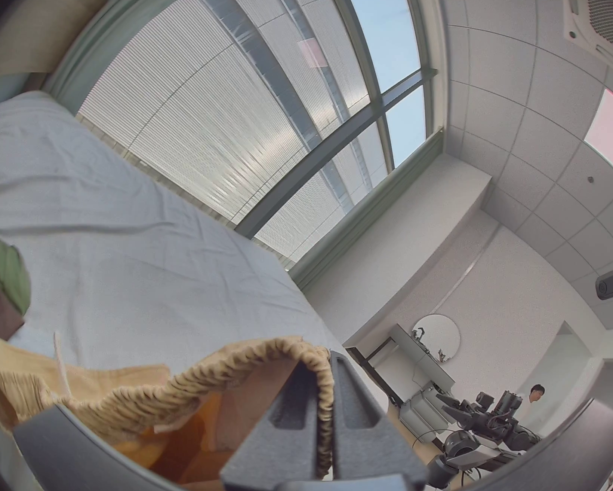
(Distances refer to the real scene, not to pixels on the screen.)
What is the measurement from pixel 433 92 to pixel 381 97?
0.97 metres

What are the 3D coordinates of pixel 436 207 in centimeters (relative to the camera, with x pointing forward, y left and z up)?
(201.7, -154.7, 46.6)

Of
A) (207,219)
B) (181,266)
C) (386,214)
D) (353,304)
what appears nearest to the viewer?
(181,266)

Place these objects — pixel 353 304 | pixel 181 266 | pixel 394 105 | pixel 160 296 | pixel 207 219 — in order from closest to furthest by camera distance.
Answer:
1. pixel 160 296
2. pixel 181 266
3. pixel 207 219
4. pixel 394 105
5. pixel 353 304

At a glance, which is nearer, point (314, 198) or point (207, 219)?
point (207, 219)

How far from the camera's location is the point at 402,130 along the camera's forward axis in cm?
185.7

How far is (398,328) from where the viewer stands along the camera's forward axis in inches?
81.28

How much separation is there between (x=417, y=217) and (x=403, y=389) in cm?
222.4

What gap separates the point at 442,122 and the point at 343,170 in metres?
1.62

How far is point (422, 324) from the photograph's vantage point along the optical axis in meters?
2.19

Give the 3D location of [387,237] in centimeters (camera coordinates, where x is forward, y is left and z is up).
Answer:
(214.3, -93.6, 9.4)

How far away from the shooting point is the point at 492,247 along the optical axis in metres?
2.09

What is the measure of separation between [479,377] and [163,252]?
3299mm

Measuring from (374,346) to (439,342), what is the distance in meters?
0.88

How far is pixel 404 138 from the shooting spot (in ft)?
6.41

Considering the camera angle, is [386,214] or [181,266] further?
[386,214]

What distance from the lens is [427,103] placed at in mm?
1752

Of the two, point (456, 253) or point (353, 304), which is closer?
point (353, 304)

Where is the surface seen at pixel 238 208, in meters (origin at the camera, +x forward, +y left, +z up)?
(1.447, 0.526, 0.287)

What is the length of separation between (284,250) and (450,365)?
254.5 cm

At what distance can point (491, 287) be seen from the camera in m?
1.94

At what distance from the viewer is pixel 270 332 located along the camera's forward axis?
68.6 centimetres

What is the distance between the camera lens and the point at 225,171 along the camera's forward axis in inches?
47.94
